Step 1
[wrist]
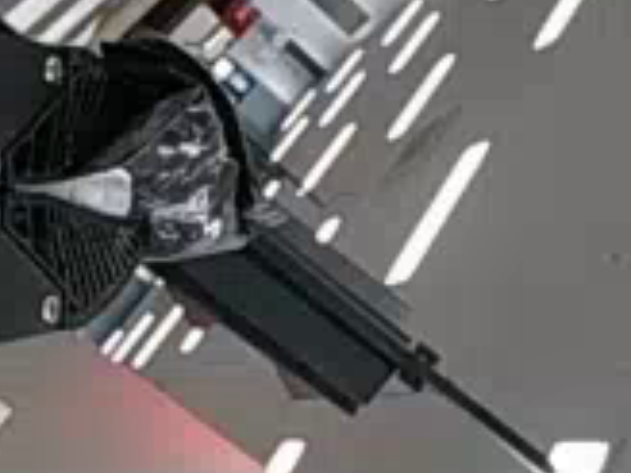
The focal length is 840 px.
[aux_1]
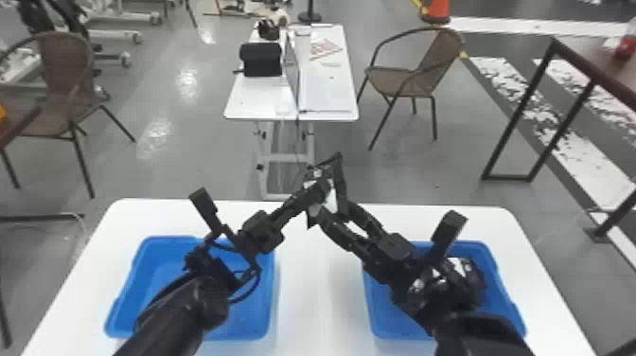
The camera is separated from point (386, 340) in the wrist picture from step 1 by 206 centimetres.
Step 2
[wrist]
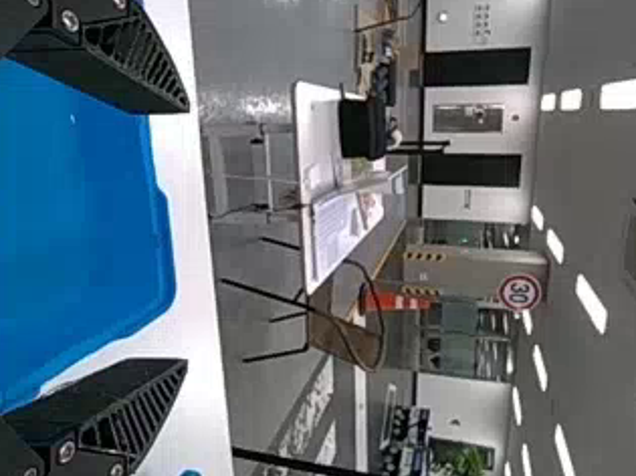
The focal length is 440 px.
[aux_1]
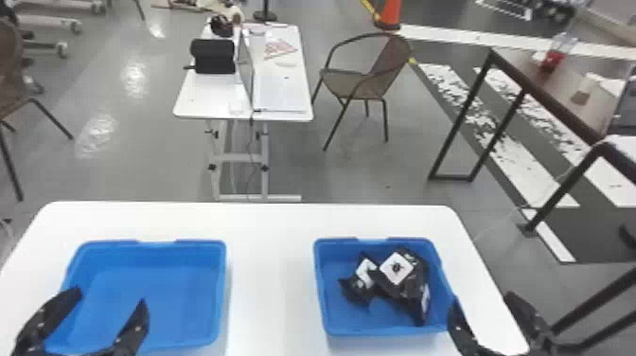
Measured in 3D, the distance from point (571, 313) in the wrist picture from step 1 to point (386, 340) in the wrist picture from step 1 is 158 centimetres.
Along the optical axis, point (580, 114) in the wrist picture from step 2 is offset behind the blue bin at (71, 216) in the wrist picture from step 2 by 563 centimetres.
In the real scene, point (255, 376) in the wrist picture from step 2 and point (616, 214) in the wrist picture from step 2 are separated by 424 centimetres, point to point.
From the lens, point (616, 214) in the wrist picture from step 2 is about 452 centimetres away.
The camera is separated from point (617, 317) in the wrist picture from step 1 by 309 centimetres.
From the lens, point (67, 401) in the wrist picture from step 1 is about 238 centimetres away.
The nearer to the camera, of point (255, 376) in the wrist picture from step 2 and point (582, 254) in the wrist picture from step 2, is point (255, 376) in the wrist picture from step 2.
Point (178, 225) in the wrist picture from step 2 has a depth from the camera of 59 centimetres.
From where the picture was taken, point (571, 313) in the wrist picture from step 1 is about 336 centimetres away.
